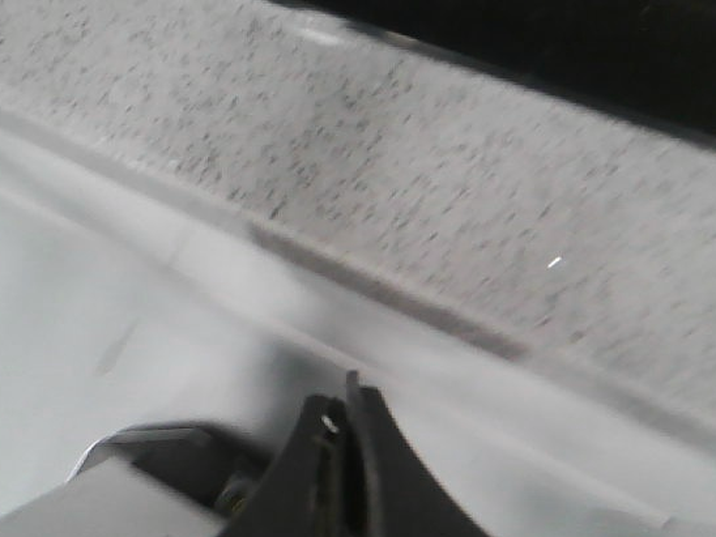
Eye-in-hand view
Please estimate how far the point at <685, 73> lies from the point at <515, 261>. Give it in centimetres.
Estimated: 8.9 centimetres.
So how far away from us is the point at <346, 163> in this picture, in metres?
It's about 0.238 metres away.
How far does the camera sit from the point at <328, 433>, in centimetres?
Looks like 9.6 centimetres.
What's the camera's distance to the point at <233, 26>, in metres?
It's about 0.263 metres away.
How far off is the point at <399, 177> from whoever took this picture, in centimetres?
It's about 23.4 centimetres away.
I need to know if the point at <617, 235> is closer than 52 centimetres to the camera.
yes
